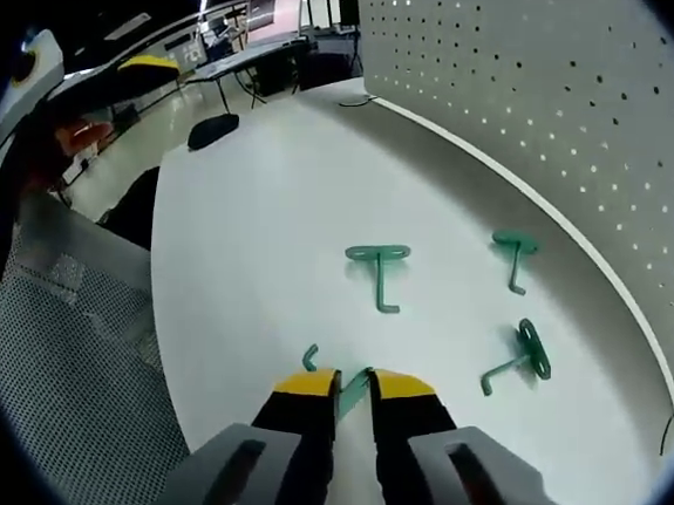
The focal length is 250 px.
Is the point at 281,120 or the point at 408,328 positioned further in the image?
the point at 281,120

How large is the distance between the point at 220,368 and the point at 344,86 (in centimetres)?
53.0

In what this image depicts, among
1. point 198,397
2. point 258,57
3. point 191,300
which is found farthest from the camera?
point 258,57

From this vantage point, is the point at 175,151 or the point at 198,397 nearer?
the point at 198,397

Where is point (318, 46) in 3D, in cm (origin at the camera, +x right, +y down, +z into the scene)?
(-25.1, -234.2, 208.9)

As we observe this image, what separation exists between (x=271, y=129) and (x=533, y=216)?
0.366 meters

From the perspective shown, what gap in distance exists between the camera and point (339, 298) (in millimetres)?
164

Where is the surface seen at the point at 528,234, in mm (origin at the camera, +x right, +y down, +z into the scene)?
(169, -16, 173)

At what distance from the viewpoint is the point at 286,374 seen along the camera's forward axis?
13.7cm

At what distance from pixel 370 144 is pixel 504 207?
0.167m

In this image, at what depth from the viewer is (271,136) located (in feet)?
1.063

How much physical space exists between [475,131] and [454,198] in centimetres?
10.2

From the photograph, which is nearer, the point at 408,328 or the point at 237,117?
the point at 408,328

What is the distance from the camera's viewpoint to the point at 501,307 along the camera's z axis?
14.2 cm

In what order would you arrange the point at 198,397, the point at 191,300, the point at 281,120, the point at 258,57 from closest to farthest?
1. the point at 198,397
2. the point at 191,300
3. the point at 281,120
4. the point at 258,57

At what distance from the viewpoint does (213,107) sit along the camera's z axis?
9.517 feet

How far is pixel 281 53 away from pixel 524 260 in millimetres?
629

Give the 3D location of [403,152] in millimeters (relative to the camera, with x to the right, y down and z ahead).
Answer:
(74, -113, 257)

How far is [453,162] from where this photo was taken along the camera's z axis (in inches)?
9.44

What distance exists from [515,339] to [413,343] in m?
0.073

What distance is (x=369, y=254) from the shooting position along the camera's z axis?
0.547 ft

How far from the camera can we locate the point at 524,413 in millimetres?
96

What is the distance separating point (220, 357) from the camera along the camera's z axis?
14.7 cm
